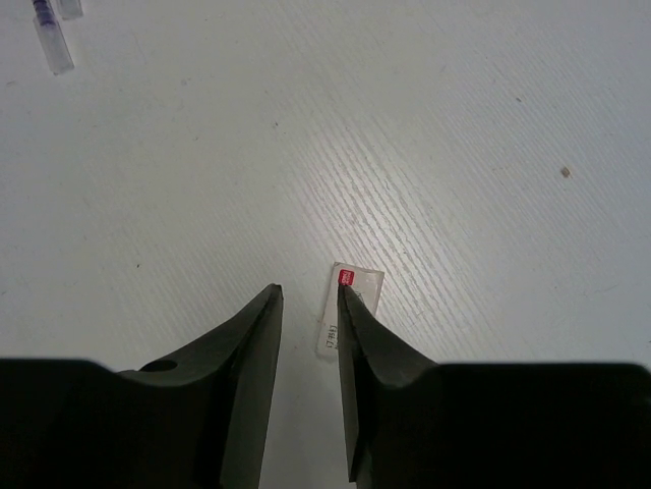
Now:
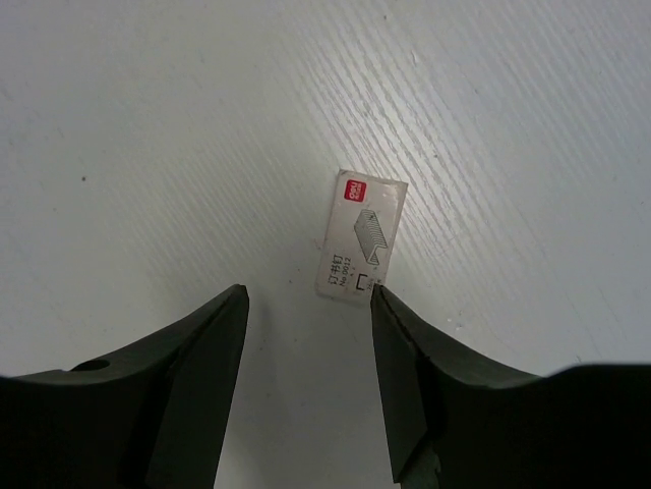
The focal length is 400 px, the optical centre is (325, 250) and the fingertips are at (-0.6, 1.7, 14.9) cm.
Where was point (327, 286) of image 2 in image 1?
[324, 349]
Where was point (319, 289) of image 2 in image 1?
[319, 352]
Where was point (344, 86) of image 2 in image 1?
[337, 202]
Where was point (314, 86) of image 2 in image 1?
[316, 202]
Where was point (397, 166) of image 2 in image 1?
[376, 259]
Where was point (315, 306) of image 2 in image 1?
[315, 366]
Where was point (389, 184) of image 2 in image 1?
[370, 273]
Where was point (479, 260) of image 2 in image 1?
[440, 330]
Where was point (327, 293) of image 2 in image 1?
[324, 355]
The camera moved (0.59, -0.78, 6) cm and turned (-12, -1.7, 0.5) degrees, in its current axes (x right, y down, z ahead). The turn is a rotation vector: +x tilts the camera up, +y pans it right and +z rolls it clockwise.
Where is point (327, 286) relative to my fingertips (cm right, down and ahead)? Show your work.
In image 1: (324, 349)
Lens distortion: small
Corrected for the turn = (324, 349) rotated by (12, 1.7, -0.5) degrees = (336, 263)
Parallax in y = 263 − 286 = -23 px
Pixels from centre = 263 − 250 = 13 px
Depth = (focal length × move down − pixels from centre × move ahead) / parallax = (400 × (-0.78) − 13 × 6) / (-23) = (-312 − 78) / (-23) = -390 / (-23) = 17.0 cm
Right of the camera = (x − centre x) × depth / focal length = (327 − 325) × 17.0 / 400 = 0.1 cm
Down from the camera = (y − centre y) × depth / focal length = (286 − 250) × 17.0 / 400 = 1.5 cm
From the fingertips = (right, down, depth) − fingertips = (0.1, 1.5, 17.0) − (-0.6, 1.7, 14.9) = (0.7, -0.2, 2.1) cm
Would closing now pinch that exact spot? maybe
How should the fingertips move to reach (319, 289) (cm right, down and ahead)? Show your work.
In image 1: (319, 352)
Lens distortion: small
Corrected for the turn = (319, 352) rotated by (12, 1.7, -0.5) degrees = (331, 266)
Parallax in y = 266 − 289 = -23 px
Pixels from centre = 266 − 250 = 16 px
Depth = (focal length × move down − pixels from centre × move ahead) / parallax = (400 × (-0.78) − 16 × 6) / (-23) = (-312 − 96) / (-23) = -408 / (-23) = 17.7 cm
Right of the camera = (x − centre x) × depth / focal length = (319 − 325) × 17.7 / 400 = -0.3 cm
Down from the camera = (y − centre y) × depth / focal length = (289 − 250) × 17.7 / 400 = 1.7 cm
From the fingertips = (right, down, depth) − fingertips = (-0.3, 1.7, 17.7) − (-0.6, 1.7, 14.9) = (0.3, 0.0, 2.8) cm
Would closing now pinch that exact spot? no
